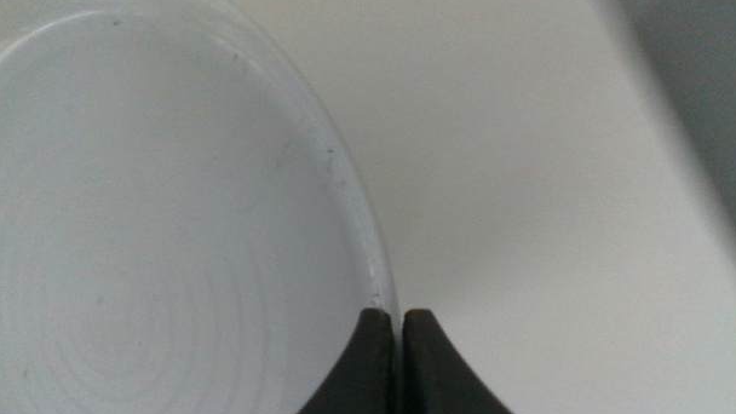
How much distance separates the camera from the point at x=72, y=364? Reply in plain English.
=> The camera is 0.152 m from the point at x=72, y=364.
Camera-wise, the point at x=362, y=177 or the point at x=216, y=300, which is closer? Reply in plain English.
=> Looks like the point at x=216, y=300.
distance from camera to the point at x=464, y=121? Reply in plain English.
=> 0.186 m or so.
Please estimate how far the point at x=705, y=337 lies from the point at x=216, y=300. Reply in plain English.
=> Best guess: 0.144 m.
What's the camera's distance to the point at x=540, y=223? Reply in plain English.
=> The camera is 0.178 m from the point at x=540, y=223.
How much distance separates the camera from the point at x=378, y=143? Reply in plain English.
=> That's 0.193 m.
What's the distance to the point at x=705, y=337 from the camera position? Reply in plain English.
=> Estimated at 0.166 m.
